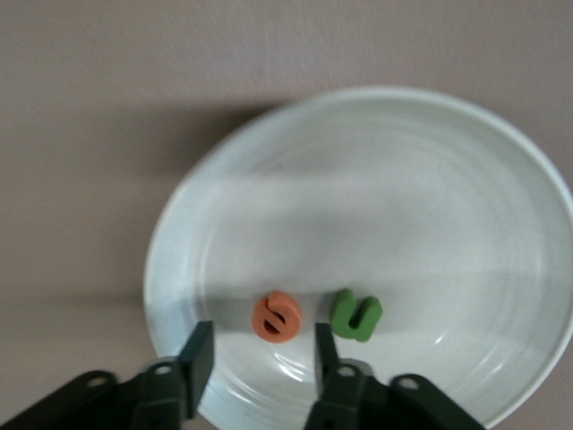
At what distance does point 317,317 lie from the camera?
0.179 metres

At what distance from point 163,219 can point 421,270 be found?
0.122m

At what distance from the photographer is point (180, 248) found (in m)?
0.153

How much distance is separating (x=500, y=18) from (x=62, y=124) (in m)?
0.193

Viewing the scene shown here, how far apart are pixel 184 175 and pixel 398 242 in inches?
4.18

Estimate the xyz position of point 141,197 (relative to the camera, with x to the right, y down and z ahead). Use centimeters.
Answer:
(-7.1, -0.9, 16.6)

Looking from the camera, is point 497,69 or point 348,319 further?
point 348,319

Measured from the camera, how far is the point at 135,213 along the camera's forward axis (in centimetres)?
16.9

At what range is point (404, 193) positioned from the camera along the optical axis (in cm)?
15.7

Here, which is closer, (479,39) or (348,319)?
(479,39)

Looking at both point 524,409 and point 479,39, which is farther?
point 524,409

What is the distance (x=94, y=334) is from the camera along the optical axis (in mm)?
193

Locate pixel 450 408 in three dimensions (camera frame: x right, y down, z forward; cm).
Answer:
(4.5, 5.4, 9.6)

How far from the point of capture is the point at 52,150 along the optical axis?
0.160 m

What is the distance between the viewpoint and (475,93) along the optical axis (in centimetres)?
14.8

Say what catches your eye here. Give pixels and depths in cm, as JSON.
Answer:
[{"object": "beige plate", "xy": [375, 179], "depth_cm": 15.5}]

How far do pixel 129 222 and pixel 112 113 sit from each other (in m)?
0.052

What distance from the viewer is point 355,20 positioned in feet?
0.459
